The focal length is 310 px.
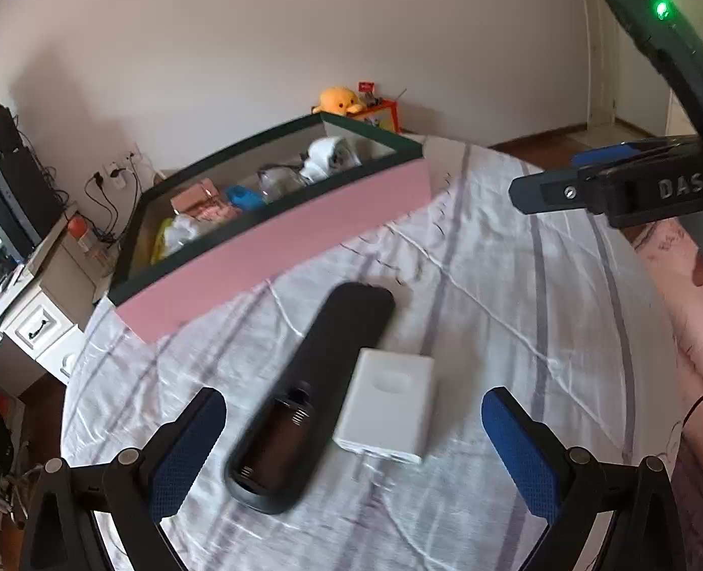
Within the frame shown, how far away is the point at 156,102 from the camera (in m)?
0.88

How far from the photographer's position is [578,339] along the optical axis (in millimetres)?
143

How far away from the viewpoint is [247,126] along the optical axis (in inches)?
44.35

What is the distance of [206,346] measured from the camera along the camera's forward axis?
7.86 inches

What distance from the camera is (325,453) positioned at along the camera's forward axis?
0.14 meters

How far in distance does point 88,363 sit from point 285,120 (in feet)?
4.12

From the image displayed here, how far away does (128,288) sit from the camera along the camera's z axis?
0.19m

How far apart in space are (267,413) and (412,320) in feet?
0.33

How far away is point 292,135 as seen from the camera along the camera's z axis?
39.2cm

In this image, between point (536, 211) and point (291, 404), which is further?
point (291, 404)

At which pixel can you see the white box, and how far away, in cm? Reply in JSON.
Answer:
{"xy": [389, 408], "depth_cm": 12.9}

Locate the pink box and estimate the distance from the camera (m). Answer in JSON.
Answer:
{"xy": [278, 251], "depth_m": 0.229}

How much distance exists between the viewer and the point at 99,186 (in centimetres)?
92.0

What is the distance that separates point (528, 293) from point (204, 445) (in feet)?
0.63

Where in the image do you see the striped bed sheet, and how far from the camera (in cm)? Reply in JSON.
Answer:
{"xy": [485, 297], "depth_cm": 18.2}

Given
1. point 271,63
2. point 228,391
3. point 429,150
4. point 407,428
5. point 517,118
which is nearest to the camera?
point 407,428

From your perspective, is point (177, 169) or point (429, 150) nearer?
point (429, 150)

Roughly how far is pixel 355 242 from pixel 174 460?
0.21 meters

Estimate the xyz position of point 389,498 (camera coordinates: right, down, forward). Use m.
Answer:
(0.017, 0.094, 0.114)

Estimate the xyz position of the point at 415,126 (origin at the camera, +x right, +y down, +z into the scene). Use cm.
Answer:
(33.9, -85.0, 147.9)

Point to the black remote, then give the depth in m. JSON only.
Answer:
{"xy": [308, 398], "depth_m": 0.148}
